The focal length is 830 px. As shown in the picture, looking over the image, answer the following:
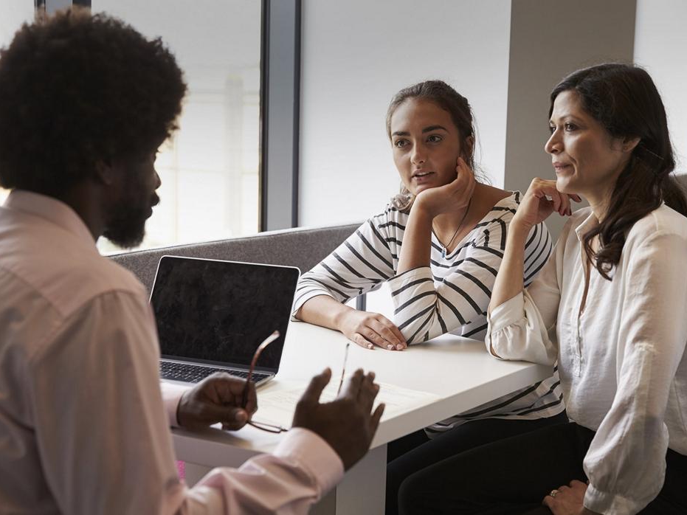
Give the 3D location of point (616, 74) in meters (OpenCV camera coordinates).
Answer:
(0.47, -0.32, 1.44)

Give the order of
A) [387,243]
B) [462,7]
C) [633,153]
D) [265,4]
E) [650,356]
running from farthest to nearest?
[265,4] → [462,7] → [387,243] → [633,153] → [650,356]

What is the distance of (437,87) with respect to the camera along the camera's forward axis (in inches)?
72.5

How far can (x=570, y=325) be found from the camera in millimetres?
1448

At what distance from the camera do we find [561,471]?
140 cm

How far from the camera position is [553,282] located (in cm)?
154

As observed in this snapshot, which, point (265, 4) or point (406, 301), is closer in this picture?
point (406, 301)

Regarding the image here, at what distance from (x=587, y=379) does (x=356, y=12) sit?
2.39 m

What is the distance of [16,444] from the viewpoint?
656 mm

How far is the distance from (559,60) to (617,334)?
6.21ft

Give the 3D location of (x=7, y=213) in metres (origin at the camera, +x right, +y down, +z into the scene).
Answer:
(-0.30, -0.04, 0.73)

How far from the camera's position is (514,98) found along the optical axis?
9.32 feet

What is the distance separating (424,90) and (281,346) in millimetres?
773

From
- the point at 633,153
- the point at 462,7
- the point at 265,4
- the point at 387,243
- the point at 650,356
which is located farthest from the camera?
the point at 265,4

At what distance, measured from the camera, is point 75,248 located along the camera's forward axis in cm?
70

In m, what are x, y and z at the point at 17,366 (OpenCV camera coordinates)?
(-0.25, 0.08, 0.64)

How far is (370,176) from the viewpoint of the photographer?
3.43 m

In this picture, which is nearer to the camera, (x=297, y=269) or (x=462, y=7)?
(x=297, y=269)

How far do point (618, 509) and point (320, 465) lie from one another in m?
0.67

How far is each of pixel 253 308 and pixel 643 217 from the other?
66 cm

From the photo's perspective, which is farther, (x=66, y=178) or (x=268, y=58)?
(x=268, y=58)

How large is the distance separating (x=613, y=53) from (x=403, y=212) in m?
2.01

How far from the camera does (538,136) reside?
295cm
